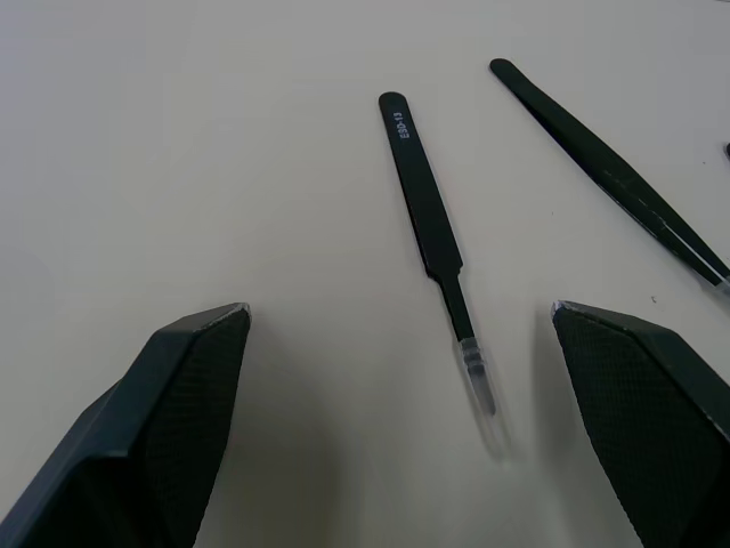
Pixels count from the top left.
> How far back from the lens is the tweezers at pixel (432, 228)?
About 0.112 meters
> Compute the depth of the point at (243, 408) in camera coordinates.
About 0.091 meters
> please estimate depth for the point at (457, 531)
About 0.083 meters
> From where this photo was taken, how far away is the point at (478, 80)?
About 0.149 meters
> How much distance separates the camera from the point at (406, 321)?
About 0.103 meters
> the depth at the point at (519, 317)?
About 0.105 meters
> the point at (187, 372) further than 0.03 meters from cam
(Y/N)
Y
